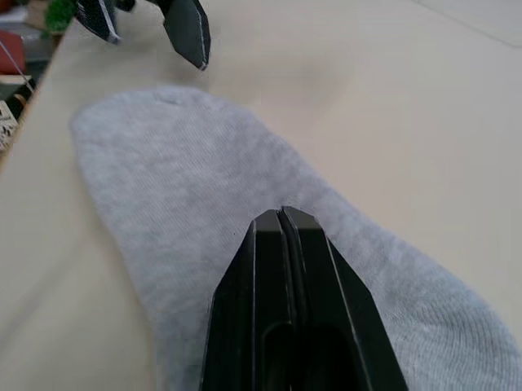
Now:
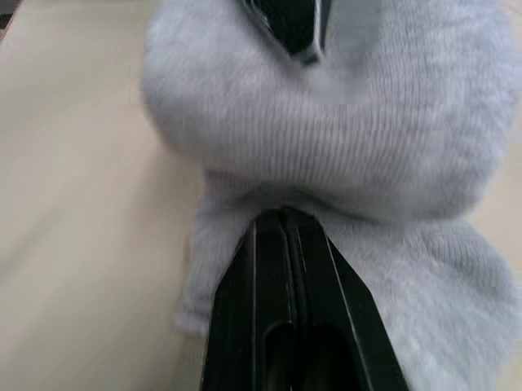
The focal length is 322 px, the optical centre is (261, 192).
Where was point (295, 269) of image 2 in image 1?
on the gripper
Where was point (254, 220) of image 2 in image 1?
on the gripper
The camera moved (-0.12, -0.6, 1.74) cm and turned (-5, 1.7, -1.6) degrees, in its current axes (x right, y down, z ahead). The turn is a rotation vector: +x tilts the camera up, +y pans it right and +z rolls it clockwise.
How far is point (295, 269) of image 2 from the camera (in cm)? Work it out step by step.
Match in image 1: it moves with the camera, so can't triangulate
Estimated depth ~ 6.3 cm
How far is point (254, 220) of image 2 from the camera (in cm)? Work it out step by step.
Match in image 1: it moves with the camera, so can't triangulate
Estimated depth ~ 7.6 cm
